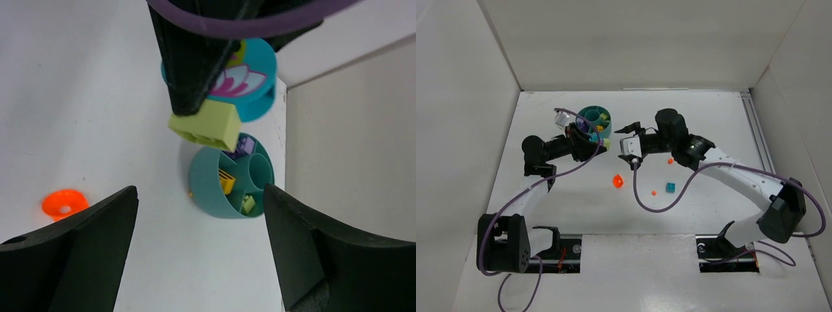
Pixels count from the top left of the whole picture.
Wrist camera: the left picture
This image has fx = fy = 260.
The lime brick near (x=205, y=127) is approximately 0.03 m in width.
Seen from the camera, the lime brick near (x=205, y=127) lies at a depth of 0.12 m.
